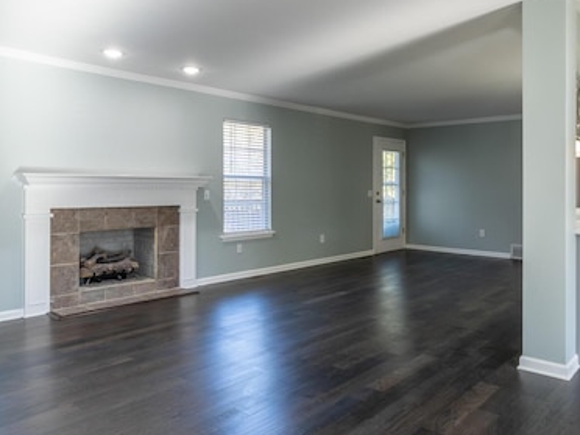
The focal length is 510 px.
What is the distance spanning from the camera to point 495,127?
8.27 metres

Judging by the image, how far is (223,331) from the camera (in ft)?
13.8

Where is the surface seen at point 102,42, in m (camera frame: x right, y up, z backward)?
(-1.52, 1.42, -4.40)

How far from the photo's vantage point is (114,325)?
14.8 feet

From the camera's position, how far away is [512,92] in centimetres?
618

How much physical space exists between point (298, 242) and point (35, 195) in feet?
11.8

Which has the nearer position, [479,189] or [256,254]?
[256,254]

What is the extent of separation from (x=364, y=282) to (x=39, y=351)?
11.7 ft

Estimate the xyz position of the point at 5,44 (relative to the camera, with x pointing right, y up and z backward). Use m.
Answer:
(-2.34, 1.43, -4.53)

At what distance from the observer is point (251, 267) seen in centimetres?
677

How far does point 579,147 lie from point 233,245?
414 cm

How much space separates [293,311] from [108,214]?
215 centimetres

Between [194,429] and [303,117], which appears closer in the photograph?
[194,429]

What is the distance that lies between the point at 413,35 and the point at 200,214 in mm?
3326

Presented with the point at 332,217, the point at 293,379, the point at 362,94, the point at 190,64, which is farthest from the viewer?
the point at 332,217

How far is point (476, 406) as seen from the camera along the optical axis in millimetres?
2599

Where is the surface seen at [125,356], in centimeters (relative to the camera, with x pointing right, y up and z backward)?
(-113, -97, -364)

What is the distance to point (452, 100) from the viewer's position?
675 centimetres

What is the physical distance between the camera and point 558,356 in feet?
9.76

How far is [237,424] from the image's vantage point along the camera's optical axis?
251 cm

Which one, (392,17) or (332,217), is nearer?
(392,17)

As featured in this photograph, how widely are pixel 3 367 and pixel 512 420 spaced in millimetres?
3145

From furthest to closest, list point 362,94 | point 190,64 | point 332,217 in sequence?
point 332,217 > point 362,94 > point 190,64
